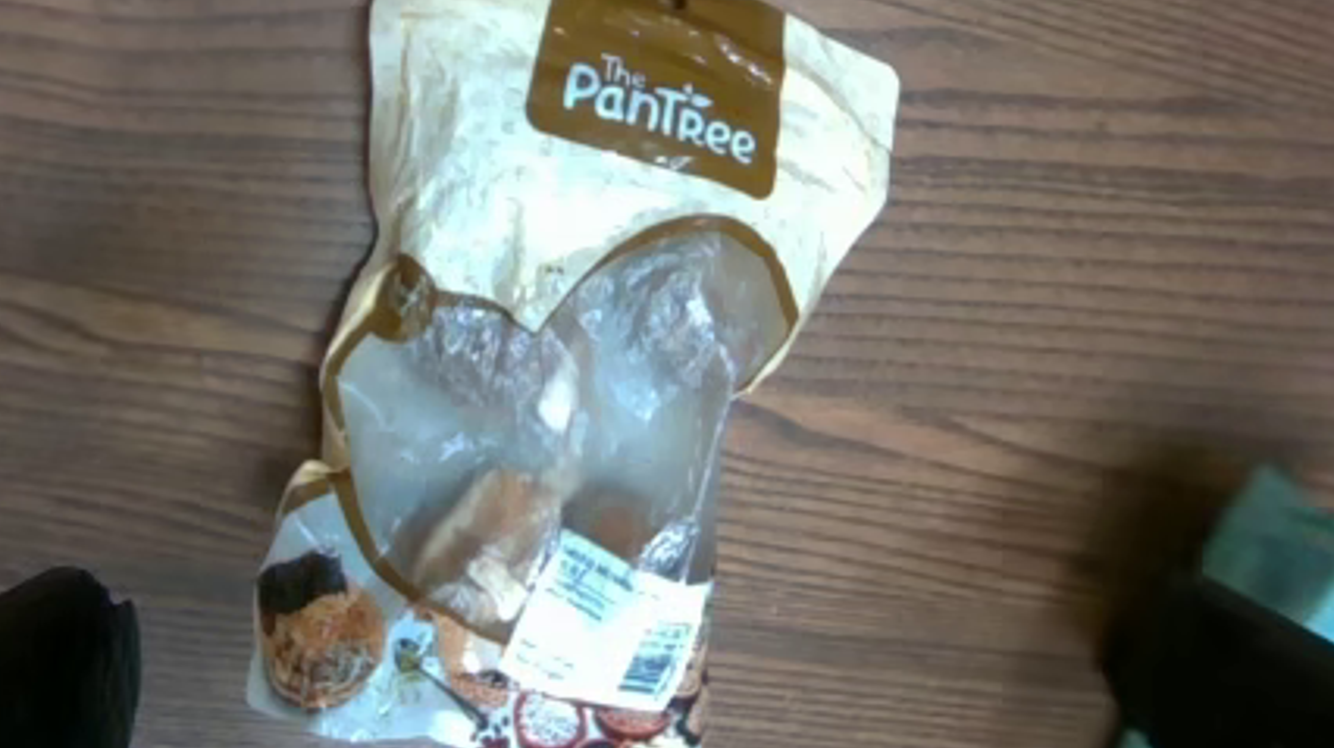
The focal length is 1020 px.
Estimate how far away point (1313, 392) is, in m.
0.357
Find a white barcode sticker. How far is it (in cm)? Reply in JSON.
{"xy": [612, 618], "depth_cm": 26.6}
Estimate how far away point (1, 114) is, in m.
0.259
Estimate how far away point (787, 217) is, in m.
0.277
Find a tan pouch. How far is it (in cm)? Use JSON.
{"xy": [634, 133], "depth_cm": 26.1}
